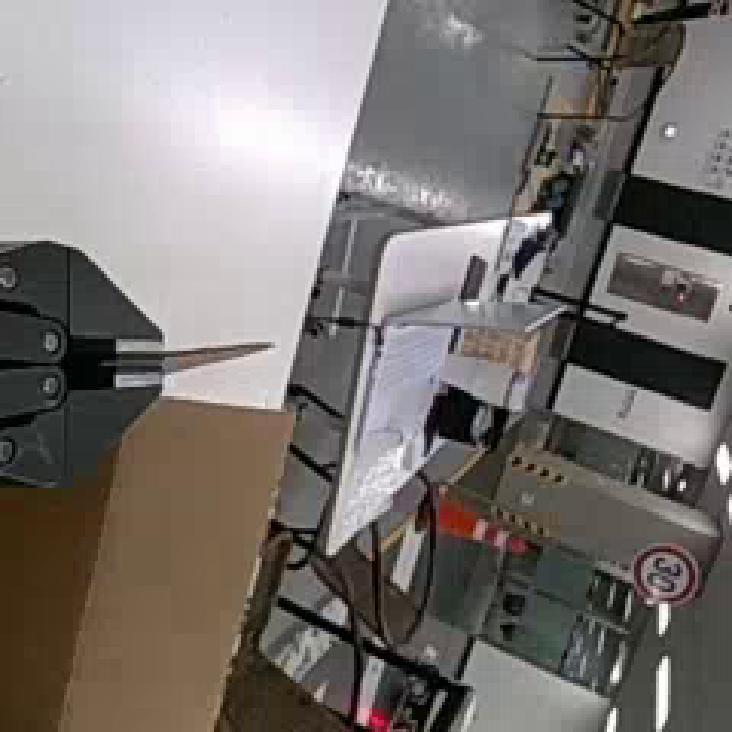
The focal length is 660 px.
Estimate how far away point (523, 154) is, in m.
4.207
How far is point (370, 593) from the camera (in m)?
2.057
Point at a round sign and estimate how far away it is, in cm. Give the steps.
Pixel: (666, 571)
Opposite edges: (635, 574), (699, 574)
Apparent size = 699 - 635 = 64 px
Real size ≈ 43.7 cm
Distance = focal length * real size / apparent size = 660 * 43.7 / 64 = 450.7 cm
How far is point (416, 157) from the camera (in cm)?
283.3
